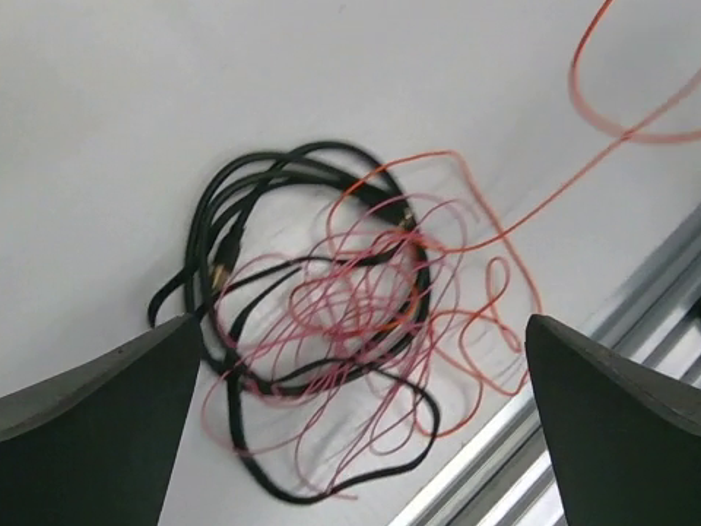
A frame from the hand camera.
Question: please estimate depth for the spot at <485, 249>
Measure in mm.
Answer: 365 mm.

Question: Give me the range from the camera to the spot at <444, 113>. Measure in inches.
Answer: 14.5 in.

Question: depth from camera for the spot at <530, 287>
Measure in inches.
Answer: 14.6 in.

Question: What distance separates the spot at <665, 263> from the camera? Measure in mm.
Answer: 404 mm.

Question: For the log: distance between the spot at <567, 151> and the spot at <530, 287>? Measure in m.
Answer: 0.099 m.

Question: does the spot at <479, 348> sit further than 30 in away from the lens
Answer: No.

